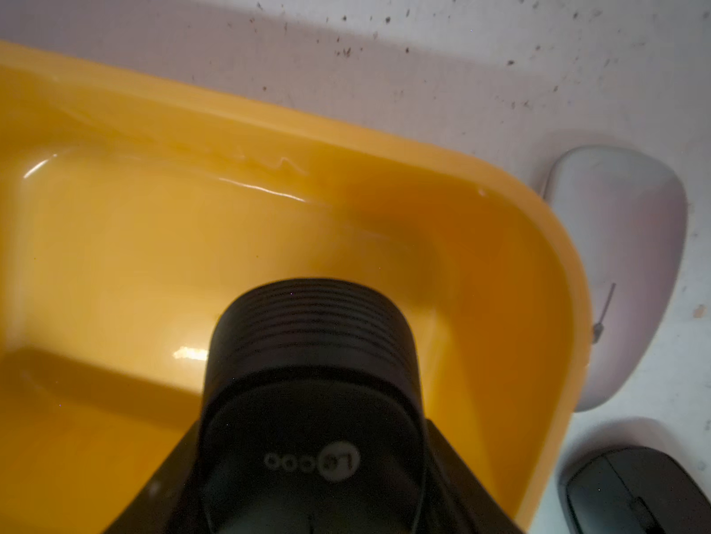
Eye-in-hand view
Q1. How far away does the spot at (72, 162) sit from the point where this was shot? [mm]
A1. 130

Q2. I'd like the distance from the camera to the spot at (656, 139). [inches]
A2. 5.9

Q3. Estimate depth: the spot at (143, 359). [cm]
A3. 14.9

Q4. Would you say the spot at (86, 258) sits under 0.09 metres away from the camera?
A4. no

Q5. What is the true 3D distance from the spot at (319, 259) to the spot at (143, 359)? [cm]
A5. 10.9

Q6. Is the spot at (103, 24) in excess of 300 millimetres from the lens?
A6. no

